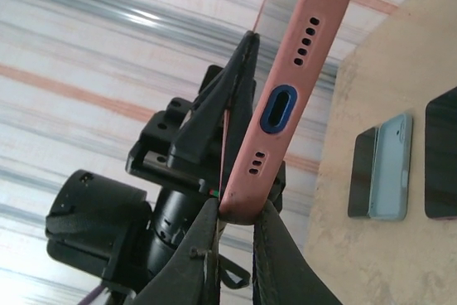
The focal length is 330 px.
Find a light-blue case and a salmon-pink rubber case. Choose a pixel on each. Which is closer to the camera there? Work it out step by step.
Light-blue case: at (388, 195), depth ≈ 45.0 cm
Salmon-pink rubber case: at (318, 12), depth ≈ 7.3 cm
Comparison: 7.3 < 45.0
Closer to the camera: salmon-pink rubber case
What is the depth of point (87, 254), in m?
0.243
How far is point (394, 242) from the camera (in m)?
0.415
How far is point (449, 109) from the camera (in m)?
0.378
